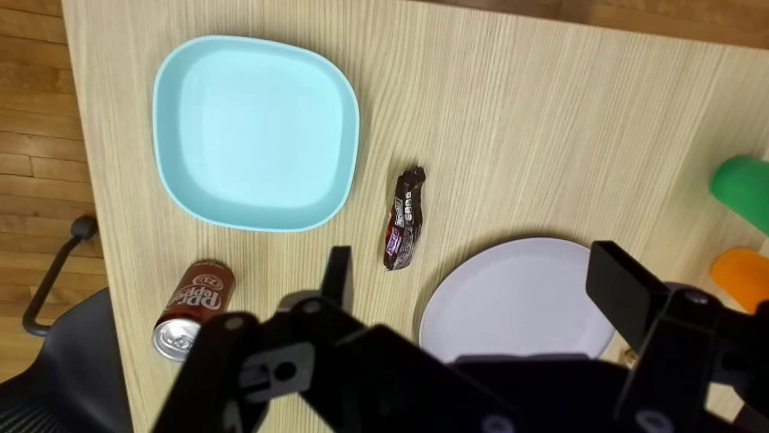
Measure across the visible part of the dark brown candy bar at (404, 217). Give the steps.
Actual span ≈ 3.6 cm
Opposite edges: (389, 215), (422, 221)
Span in the image = √((422 − 389)² + (221 − 215)²) = 34 px
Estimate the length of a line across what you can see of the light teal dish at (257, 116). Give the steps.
Actual span ≈ 18.7 cm
Opposite edges: (153, 124), (357, 144)
Span in the image = √((357 − 153)² + (144 − 124)²) = 205 px
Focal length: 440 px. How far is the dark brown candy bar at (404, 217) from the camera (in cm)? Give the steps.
Depth = focal length × actual span ÷ span in the image = 440 × 3.6 ÷ 34 = 46.6 cm
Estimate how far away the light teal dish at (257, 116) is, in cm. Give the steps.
Depth = focal length × actual span ÷ span in the image = 440 × 18.7 ÷ 205 = 40.1 cm
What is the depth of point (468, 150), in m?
0.471
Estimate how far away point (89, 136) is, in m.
0.427
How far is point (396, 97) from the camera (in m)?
0.439
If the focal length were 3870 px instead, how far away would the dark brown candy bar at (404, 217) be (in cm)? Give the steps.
Depth = focal length × actual span ÷ span in the image = 3870 × 3.6 ÷ 34 = 409.8 cm
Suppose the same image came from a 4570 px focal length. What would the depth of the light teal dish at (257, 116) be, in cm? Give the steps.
Depth = focal length × actual span ÷ span in the image = 4570 × 18.7 ÷ 205 = 416.9 cm
